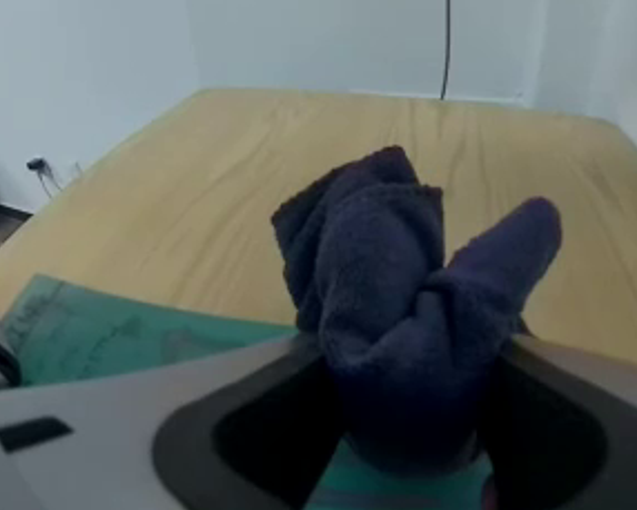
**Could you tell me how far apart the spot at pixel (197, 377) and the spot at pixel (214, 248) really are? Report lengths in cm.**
16.8 centimeters

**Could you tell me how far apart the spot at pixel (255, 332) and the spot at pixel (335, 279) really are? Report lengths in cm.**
6.6 centimeters

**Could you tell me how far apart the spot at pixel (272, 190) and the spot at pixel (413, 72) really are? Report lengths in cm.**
40.4 centimeters

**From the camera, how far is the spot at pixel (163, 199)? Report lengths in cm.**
29.3 centimeters

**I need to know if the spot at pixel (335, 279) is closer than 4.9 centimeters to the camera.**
no

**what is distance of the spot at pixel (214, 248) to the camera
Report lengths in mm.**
247 millimeters

